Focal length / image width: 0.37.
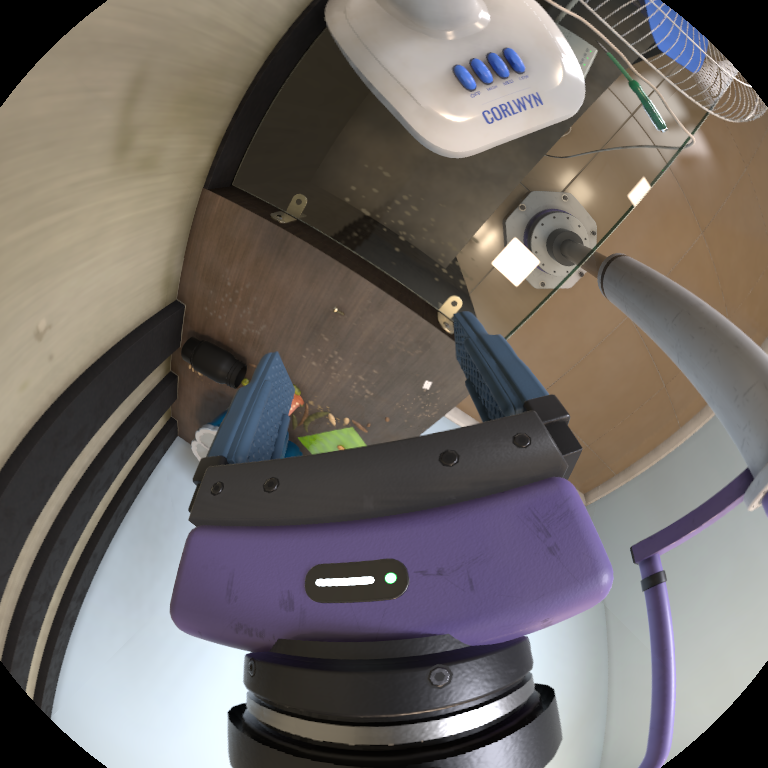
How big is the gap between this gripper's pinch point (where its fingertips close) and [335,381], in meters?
0.227

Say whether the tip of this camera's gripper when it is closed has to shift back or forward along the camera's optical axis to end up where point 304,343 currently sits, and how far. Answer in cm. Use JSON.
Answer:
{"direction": "forward", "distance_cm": 19.0}

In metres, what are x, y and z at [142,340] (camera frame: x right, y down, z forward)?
(-0.301, -0.054, 0.263)

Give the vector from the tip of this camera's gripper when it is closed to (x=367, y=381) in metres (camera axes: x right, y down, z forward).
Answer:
(-0.013, 0.013, 0.212)

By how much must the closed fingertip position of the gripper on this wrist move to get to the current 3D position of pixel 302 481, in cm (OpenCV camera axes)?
(-1.1, 4.0, -8.9)

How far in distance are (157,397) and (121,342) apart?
0.565 ft

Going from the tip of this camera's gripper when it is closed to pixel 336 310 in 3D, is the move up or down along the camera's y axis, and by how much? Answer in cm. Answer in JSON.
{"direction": "up", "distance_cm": 6.4}

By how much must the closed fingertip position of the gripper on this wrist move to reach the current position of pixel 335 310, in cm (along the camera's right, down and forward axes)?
(-4.4, -6.4, 14.8)

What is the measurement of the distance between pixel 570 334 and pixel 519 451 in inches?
48.68

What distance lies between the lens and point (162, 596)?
0.325 meters

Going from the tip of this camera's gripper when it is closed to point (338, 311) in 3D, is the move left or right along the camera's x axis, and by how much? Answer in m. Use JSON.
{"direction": "left", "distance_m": 0.041}

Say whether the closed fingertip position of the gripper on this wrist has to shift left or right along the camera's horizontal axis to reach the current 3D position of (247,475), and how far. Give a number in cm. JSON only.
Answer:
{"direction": "left", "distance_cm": 2.8}

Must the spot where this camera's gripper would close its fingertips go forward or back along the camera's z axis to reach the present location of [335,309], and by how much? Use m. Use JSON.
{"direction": "forward", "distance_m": 0.148}

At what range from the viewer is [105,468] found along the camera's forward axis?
0.869 feet

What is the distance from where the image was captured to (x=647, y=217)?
0.623m

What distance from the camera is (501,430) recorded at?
0.209 feet

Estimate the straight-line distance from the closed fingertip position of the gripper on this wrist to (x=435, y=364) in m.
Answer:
0.193

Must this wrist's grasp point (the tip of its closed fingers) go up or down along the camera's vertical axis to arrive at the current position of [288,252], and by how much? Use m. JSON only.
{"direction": "up", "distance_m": 0.124}

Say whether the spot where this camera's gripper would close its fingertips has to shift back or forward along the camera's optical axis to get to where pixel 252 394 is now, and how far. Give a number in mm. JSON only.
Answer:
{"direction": "back", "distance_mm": 35}
